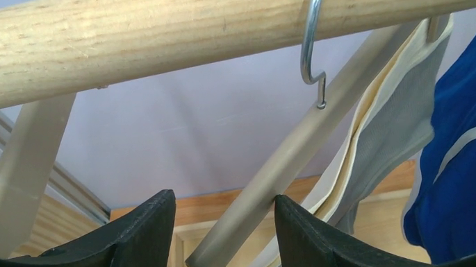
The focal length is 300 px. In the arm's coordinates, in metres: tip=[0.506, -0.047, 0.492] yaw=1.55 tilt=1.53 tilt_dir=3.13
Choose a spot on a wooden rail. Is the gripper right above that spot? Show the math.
Wooden rail: pixel (130, 46)
Going straight down, the gripper lands at: (219, 196)
Error right in the picture ≈ -0.008 m
Error up in the picture ≈ -0.002 m
Picture right, in the arm's axes = (cos(yaw), sin(yaw)) = (cos(1.55), sin(1.55)) = (0.021, 1.000)
Picture up, in the arm's axes = (-sin(yaw), cos(yaw)) = (-1.000, 0.021)
Move = error right · picture right + error up · picture up = -0.008 · (0.021, 1.000) + (-0.002) · (-1.000, 0.021) = (0.002, -0.008) m
Goal = tip + move = (0.506, -0.047) + (0.002, -0.008) = (0.508, -0.055) m
Distance to move = √(0.002² + (-0.008)²) = 0.008 m
Lined up (within 0.02 m)? 0.008 < 0.02, so yes
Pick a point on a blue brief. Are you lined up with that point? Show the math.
Blue brief: pixel (470, 184)
Going straight down, the gripper lands at: (219, 196)
Error right in the picture ≈ 0.181 m
Error up in the picture ≈ 0.055 m
Picture right, in the arm's axes = (cos(yaw), sin(yaw)) = (cos(1.55), sin(1.55)) = (0.021, 1.000)
Picture up, in the arm's axes = (-sin(yaw), cos(yaw)) = (-1.000, 0.021)
Move = error right · picture right + error up · picture up = 0.181 · (0.021, 1.000) + 0.055 · (-1.000, 0.021) = (-0.051, 0.182) m
Goal = tip + move = (0.506, -0.047) + (-0.051, 0.182) = (0.455, 0.135) m
Distance to move = √((-0.051)² + 0.182²) = 0.189 m
Lined up (within 0.02 m)? 0.189 ≥ 0.02, so no
